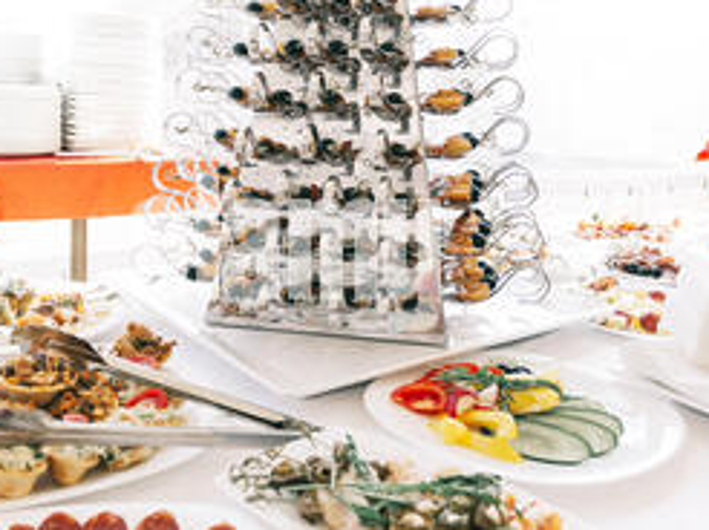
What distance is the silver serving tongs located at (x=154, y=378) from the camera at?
~68.4 cm
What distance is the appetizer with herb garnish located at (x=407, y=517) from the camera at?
~51.0 cm
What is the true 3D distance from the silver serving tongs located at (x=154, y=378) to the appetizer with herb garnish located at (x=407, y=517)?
~25.2 cm
